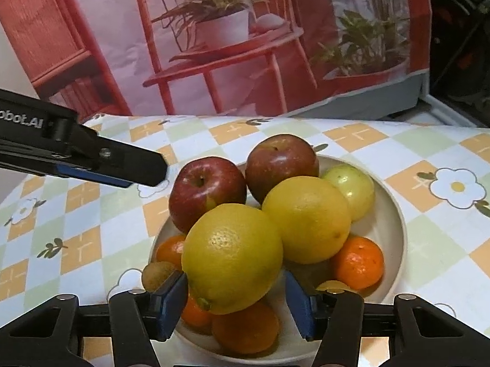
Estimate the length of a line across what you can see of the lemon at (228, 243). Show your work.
Real size ~ 5.8 cm
Edges: (217, 206), (248, 306)
Apparent size = sqrt((248 - 217)**2 + (306 - 206)**2) = 105 px
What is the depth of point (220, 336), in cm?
19.1
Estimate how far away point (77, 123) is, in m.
0.120
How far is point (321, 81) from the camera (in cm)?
94.4
